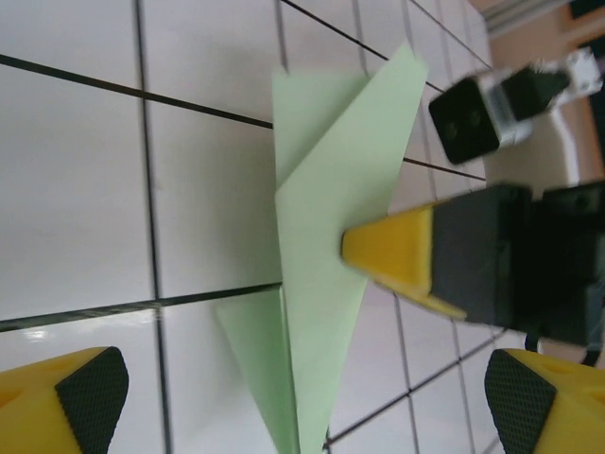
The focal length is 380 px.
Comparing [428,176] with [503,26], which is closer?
[428,176]

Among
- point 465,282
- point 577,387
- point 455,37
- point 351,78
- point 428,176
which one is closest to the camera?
point 577,387

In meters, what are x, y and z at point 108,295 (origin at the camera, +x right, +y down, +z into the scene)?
(-0.080, 0.028, 0.155)

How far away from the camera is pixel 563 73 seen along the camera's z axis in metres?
0.171

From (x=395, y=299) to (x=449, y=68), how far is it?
337 mm

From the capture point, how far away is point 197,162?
195 millimetres

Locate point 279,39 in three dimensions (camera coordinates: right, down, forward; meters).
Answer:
(-0.015, -0.131, 0.256)

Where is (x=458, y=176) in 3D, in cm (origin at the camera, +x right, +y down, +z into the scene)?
(18.7, -6.3, 44.2)

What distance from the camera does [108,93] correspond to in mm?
168

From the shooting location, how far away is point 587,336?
138mm

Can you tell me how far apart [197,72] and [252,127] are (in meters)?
0.043

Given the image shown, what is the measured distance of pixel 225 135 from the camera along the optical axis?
21.1 cm

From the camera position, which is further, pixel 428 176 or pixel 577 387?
pixel 428 176

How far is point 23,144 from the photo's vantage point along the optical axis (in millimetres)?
142

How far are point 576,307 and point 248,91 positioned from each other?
199 millimetres

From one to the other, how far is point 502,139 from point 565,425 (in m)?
0.146

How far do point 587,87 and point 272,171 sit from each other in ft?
0.543

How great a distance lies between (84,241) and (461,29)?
58.9 cm

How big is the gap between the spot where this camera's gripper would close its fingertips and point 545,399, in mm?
51

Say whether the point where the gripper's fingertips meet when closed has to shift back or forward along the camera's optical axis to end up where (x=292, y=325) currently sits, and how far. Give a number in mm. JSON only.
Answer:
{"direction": "forward", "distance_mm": 62}

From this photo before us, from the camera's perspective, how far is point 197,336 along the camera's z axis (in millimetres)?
180

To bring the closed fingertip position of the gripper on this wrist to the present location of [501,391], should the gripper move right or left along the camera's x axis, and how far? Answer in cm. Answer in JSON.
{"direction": "right", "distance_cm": 4.6}

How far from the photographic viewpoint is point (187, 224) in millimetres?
186

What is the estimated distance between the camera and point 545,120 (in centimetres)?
17.9

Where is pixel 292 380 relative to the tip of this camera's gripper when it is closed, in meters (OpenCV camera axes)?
(-0.005, 0.029, 0.063)

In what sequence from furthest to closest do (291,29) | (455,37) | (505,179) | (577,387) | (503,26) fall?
(503,26)
(455,37)
(291,29)
(505,179)
(577,387)
